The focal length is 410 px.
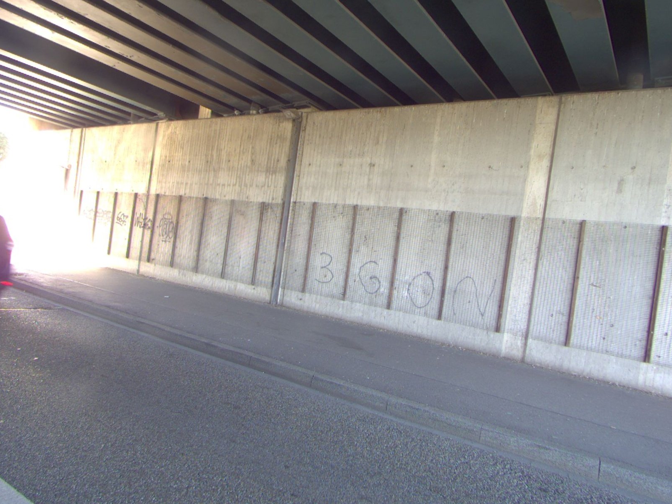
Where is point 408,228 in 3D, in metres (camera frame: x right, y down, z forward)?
(1.46, -0.46, 8.35)

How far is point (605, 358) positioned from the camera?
6545 mm

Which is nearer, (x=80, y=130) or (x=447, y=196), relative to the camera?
(x=447, y=196)

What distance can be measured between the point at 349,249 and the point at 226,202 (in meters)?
3.97

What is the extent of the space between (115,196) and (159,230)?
2534mm

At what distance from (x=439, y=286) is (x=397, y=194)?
1982 mm

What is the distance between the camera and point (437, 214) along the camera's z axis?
8.12m

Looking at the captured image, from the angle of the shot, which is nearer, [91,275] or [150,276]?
[91,275]

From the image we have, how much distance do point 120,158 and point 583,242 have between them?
13298 mm

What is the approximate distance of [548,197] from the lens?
23.5 feet

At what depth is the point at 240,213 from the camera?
10.7 metres

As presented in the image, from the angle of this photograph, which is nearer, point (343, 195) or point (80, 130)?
point (343, 195)

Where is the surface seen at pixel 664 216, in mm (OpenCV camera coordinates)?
(4951, -504, 6336)

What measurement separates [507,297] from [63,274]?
10.9 m

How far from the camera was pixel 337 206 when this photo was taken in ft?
30.3

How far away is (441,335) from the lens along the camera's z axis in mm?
7846

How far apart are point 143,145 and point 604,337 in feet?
42.5

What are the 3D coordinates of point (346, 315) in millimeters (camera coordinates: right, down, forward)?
(230, 1313, 8899)

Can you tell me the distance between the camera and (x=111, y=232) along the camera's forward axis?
531 inches

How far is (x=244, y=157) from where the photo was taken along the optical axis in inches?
423

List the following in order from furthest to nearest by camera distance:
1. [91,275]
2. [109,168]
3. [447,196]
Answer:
[109,168] → [91,275] → [447,196]

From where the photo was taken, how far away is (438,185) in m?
8.13

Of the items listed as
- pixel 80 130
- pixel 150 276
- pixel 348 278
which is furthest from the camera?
pixel 80 130
